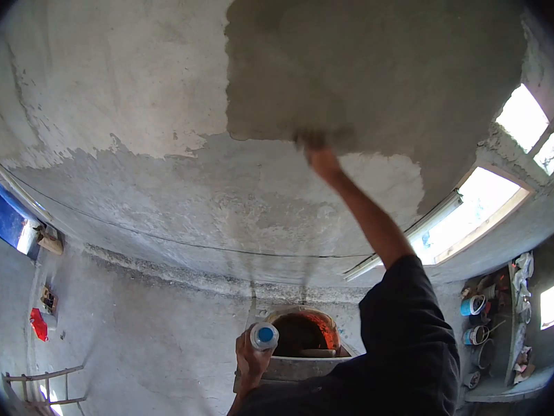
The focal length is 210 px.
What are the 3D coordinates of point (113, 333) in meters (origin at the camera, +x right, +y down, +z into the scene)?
(-1.853, 1.451, 1.567)

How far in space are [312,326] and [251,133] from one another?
0.680 m

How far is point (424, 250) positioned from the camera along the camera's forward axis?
1.627m

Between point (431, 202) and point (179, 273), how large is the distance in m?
2.389

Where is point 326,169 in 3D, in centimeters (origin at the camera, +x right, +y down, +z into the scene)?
(11.4, -8.9, 47.8)

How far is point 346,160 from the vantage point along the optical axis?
2.004ft

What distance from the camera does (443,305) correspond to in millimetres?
2091

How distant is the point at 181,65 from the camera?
365 mm

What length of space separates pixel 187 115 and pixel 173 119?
4.9 centimetres

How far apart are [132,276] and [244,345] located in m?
2.403

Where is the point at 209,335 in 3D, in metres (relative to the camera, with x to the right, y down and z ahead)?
(-0.705, 1.364, 1.901)

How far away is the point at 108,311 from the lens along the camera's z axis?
5.619 ft

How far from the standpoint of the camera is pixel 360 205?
1.423 ft

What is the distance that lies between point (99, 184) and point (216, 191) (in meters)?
0.691

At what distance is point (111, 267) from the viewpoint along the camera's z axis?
2044 mm

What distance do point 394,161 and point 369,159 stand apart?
0.086m

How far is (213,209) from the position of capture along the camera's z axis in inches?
36.62

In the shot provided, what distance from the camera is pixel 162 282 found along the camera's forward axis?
2108 mm
